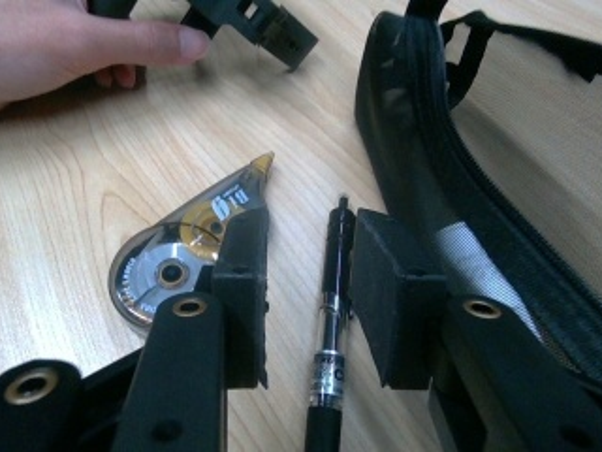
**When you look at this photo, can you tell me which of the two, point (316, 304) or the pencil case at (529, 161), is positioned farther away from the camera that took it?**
The pencil case at (529, 161).

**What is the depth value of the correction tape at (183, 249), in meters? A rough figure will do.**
0.16 m.

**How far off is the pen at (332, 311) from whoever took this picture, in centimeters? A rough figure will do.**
16 cm.

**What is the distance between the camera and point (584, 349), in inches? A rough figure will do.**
4 in.

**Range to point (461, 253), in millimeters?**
102 mm.

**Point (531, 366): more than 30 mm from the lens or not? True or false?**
True.

